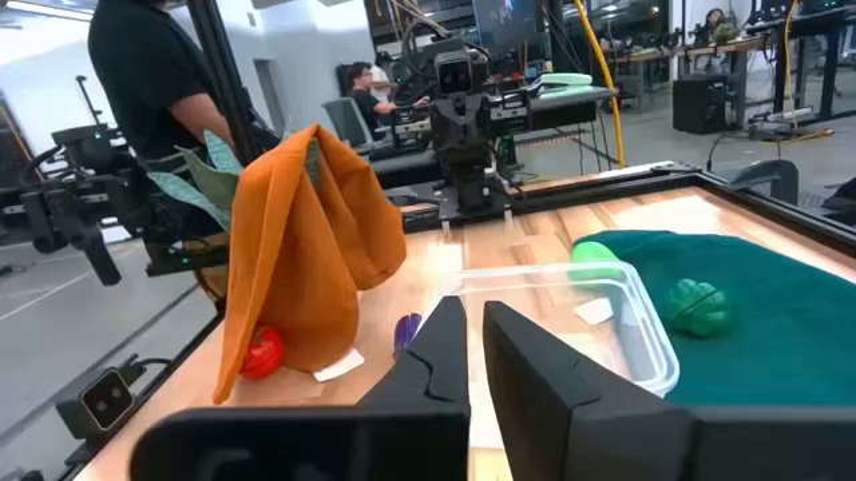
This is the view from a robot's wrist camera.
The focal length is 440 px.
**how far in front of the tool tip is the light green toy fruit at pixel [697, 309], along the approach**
approx. 21.7 cm

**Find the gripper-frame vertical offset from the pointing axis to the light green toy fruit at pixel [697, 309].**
down 11.9 cm

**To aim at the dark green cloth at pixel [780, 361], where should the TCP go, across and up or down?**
right 25.0 cm, down 13.6 cm

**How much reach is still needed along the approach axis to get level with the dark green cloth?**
approx. 17.0 cm

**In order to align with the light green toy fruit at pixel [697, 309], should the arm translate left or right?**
right

